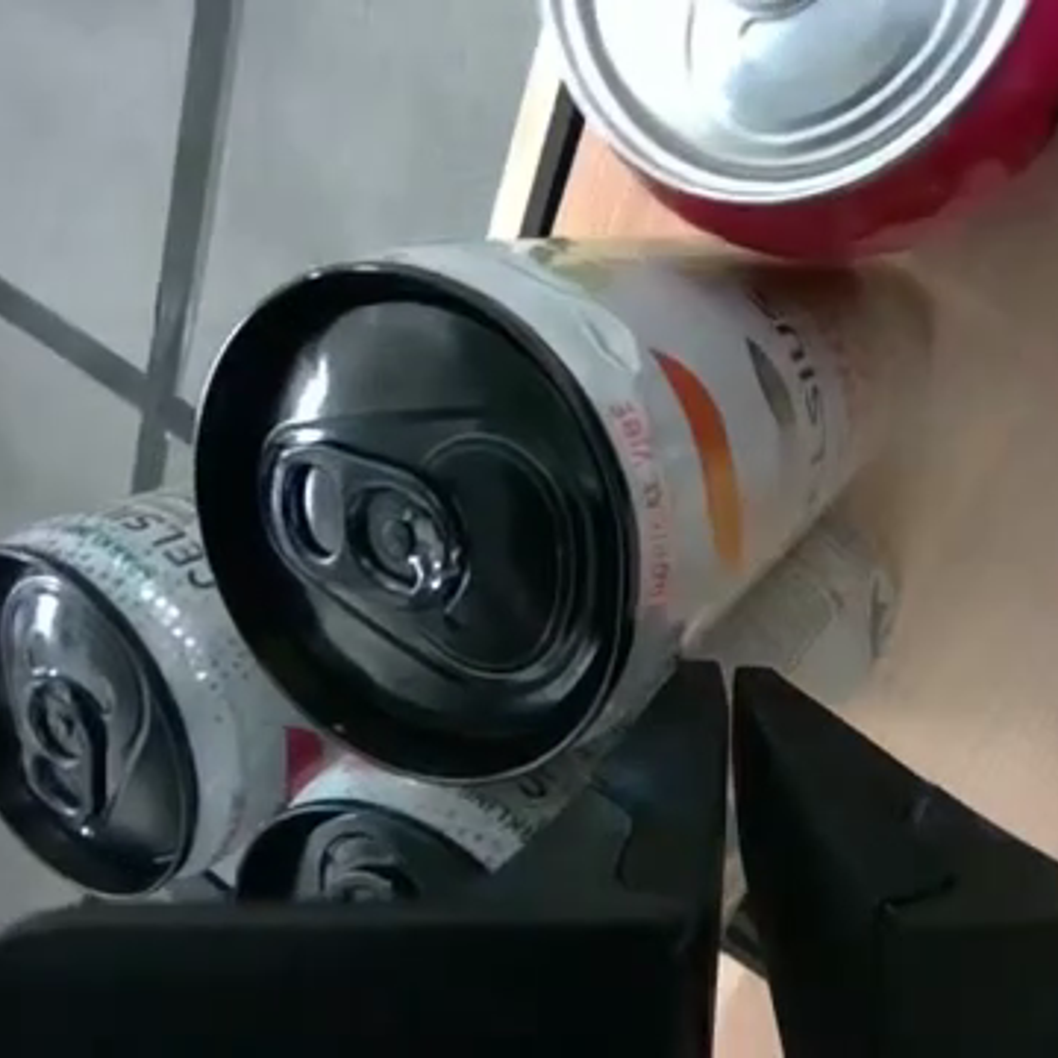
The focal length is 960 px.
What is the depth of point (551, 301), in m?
0.093
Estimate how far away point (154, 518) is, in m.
0.135
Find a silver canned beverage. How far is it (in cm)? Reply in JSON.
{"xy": [139, 747], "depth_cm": 12.7}
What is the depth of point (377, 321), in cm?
9.7
